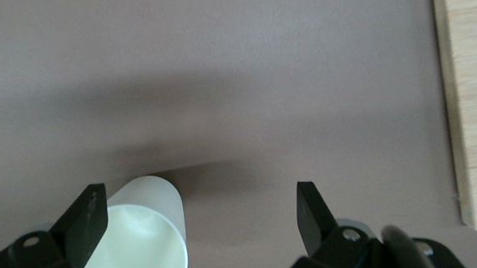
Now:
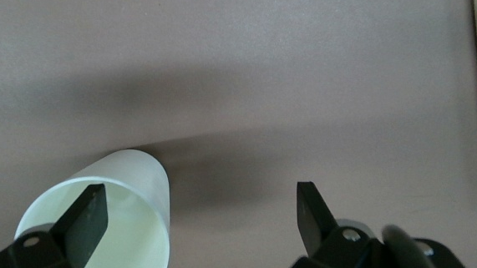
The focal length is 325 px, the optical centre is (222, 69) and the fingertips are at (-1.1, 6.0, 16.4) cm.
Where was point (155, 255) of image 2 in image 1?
[175, 265]
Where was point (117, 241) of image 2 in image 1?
[139, 255]
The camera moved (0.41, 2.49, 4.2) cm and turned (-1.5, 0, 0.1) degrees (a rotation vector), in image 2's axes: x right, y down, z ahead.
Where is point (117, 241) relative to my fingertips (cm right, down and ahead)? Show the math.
In image 1: (139, 255)
Lens distortion: small
Without the rotation = (139, 255) rotated by (1.5, 0, -0.1) degrees = (141, 244)
Parallax in x = 141 − 117 = 24 px
Pixels from centre = 141 − 222 = -81 px
Depth = (focal length × move right − pixels from centre × move ahead) / parallax = (325 × 0.41 − (-81) × 4.2) / 24 = (133.25 − (-340.2)) / 24 = 473.45 / 24 = 19.7 cm
Right of the camera ≈ -6.5 cm
Down from the camera ≈ 10.6 cm
Offset = (right, down, depth) − fingertips = (-6.5, 10.6, 19.7) − (-1.1, 6.0, 16.4) = (-5.4, 4.6, 3.3) cm
Between the fingers? no
